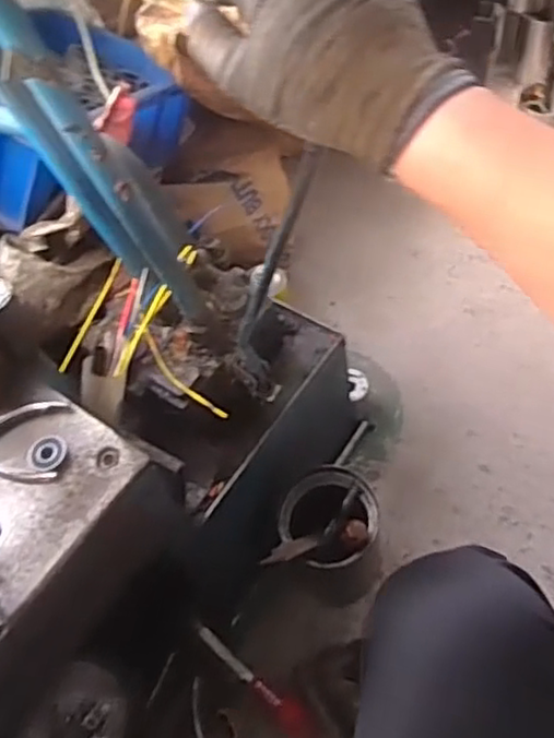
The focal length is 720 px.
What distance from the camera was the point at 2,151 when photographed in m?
0.817

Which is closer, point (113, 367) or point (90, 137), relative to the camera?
point (90, 137)

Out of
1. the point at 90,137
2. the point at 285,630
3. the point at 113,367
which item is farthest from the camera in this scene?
the point at 285,630

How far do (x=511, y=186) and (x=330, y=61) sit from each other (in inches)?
3.98

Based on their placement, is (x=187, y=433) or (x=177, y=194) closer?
(x=187, y=433)

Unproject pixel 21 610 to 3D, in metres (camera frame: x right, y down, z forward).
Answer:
(-0.190, 0.177, 0.581)

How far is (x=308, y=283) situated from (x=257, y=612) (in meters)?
0.539

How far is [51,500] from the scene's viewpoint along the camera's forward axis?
0.619 meters

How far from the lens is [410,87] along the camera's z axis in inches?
12.70

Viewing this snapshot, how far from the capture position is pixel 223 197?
43.48 inches

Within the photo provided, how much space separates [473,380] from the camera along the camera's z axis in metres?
1.081

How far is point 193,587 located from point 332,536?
0.212 metres

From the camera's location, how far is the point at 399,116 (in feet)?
1.058

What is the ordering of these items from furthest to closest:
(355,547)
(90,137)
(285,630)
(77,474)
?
(285,630) > (355,547) > (77,474) > (90,137)

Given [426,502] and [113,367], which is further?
[426,502]

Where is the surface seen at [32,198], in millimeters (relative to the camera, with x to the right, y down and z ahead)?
(-283, -202, 839)

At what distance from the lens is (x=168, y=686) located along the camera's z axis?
3.042ft

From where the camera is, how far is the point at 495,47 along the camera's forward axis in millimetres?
1414

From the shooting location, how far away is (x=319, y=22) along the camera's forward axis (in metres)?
0.312

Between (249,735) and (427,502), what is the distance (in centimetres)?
35.6

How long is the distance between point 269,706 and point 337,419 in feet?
1.177

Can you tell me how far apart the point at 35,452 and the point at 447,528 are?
0.584 m

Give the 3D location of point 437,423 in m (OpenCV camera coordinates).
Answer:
(0.237, 0.075, 1.065)
